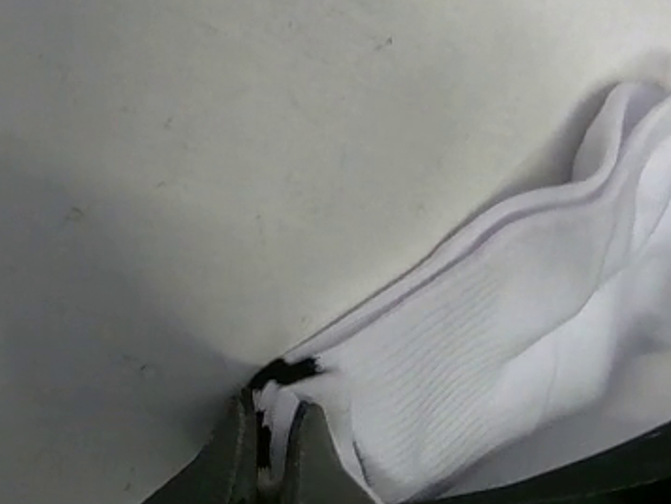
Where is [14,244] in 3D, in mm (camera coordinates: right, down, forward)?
(-47, -1, 108)

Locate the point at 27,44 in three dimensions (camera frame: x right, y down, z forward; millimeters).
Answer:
(-41, -27, 98)

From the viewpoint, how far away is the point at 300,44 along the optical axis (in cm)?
12.4

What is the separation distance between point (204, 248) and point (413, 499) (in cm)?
10.5

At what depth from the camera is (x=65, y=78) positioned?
10.3 cm

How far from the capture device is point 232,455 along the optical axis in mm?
107

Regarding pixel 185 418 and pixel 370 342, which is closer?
pixel 185 418

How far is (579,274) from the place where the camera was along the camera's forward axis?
190 millimetres

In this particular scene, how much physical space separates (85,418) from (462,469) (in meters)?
0.111

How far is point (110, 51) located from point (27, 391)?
0.056m

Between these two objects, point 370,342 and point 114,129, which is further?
point 370,342

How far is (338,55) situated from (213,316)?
5.1 cm

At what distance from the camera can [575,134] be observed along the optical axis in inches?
7.11

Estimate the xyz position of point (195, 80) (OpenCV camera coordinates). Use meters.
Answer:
(-0.022, -0.026, 0.115)

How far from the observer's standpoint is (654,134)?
0.597 ft

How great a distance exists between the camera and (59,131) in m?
0.106

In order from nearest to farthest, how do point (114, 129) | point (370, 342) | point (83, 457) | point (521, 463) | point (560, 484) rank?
1. point (114, 129)
2. point (83, 457)
3. point (370, 342)
4. point (560, 484)
5. point (521, 463)

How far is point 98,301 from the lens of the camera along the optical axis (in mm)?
120

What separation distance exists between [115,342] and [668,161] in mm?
145

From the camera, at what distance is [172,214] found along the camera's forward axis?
0.401 feet

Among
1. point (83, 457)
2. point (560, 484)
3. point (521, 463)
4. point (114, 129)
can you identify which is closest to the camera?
point (114, 129)

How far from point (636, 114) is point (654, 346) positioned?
8.9 cm

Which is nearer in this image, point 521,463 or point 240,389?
point 240,389
